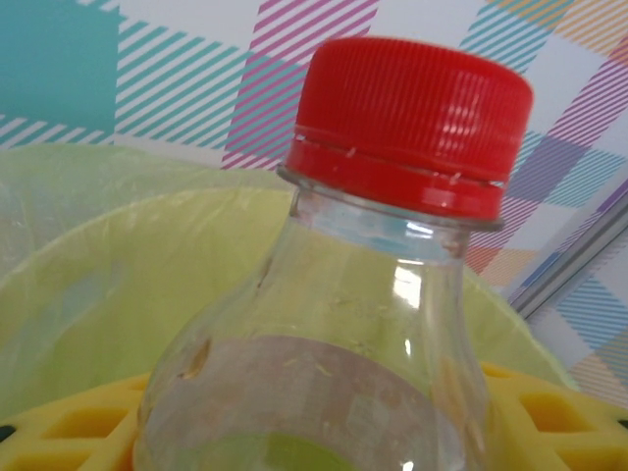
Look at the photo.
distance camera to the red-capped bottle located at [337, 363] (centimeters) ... 5.7
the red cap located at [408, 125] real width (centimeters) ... 2.2
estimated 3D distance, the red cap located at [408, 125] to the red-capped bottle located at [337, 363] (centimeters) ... 3.6
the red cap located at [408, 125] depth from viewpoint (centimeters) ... 5.3
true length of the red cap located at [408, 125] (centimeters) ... 3.6
